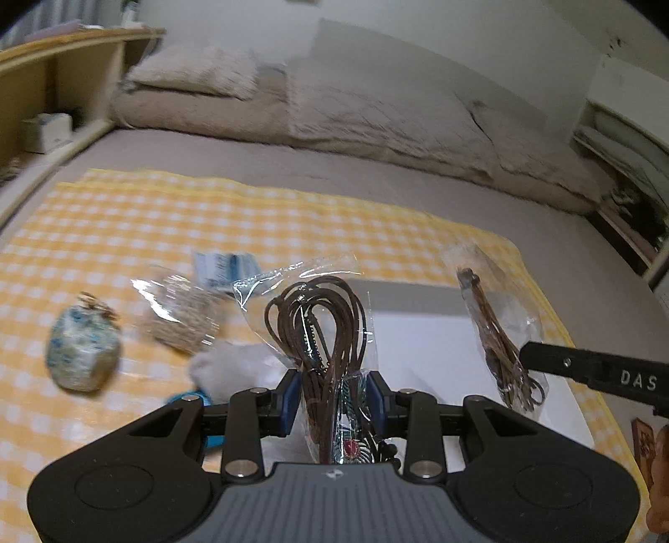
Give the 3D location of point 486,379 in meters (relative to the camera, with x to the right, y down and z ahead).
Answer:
(0.217, 0.107, 0.392)

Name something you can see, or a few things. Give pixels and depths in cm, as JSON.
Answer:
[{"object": "yellow checked cloth", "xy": [167, 217], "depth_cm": 45.5}, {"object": "white box", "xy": [422, 342], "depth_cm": 41.5}, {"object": "blue-white packet", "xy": [223, 267], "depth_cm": 38.9}, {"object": "blue-white pouch", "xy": [81, 355], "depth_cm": 22.8}]

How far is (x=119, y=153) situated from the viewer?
1.809ft

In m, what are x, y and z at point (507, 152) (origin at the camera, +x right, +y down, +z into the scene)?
(0.641, -0.557, 0.913)

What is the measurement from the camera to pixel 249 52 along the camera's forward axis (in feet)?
2.34

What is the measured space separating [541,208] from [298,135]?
0.93m

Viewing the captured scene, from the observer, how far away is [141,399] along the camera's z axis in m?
0.26

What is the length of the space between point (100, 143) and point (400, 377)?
887mm

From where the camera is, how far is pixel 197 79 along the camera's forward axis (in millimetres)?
623

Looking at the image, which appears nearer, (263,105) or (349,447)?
(349,447)

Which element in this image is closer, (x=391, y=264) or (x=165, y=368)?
(x=165, y=368)

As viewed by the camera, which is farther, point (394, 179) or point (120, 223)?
point (394, 179)

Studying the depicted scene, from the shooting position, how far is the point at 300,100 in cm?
73.6

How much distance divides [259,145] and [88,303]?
25.51 inches

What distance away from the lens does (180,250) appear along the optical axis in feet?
1.38

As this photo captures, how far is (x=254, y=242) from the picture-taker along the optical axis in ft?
1.56

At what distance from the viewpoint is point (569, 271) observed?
71.0 cm

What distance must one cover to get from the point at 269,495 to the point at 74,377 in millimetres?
296
